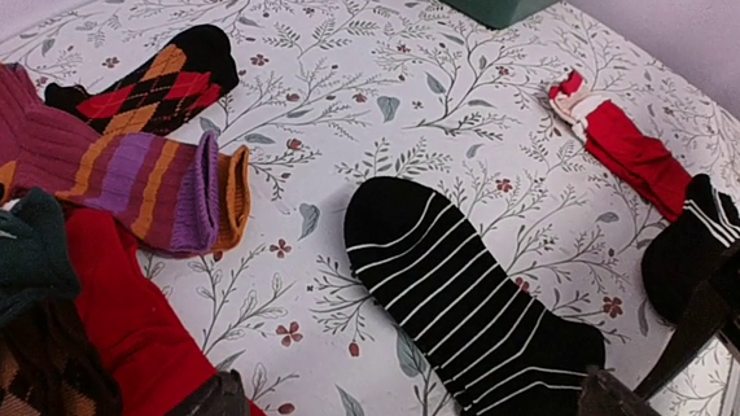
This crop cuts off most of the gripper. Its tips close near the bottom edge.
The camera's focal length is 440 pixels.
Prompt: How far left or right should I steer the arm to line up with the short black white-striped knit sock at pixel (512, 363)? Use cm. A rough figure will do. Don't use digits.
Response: six centimetres right

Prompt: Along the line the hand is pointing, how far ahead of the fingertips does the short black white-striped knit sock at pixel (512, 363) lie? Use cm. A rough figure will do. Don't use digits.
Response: ten centimetres

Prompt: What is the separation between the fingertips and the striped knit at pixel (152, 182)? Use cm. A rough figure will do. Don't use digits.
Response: twenty-three centimetres

